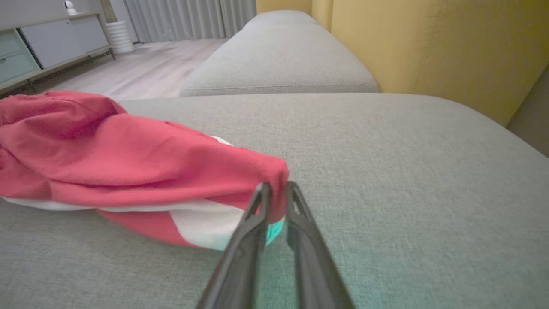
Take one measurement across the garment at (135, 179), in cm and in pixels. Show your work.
Physical size ≈ 8.5 cm
Edge pixels: (124, 225), (151, 119)
Size in pixels = √((151 - 124)² + (225 - 119)²) = 109 px
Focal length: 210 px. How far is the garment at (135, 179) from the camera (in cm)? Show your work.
Depth = focal length × physical size / size in pixels = 210 × 8.5 / 109 = 16.4 cm
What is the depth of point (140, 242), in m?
0.156
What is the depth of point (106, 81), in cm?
179.7
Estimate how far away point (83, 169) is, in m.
0.159
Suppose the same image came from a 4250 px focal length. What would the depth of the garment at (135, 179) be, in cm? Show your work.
Depth = focal length × physical size / size in pixels = 4250 × 8.5 / 109 = 331.4 cm
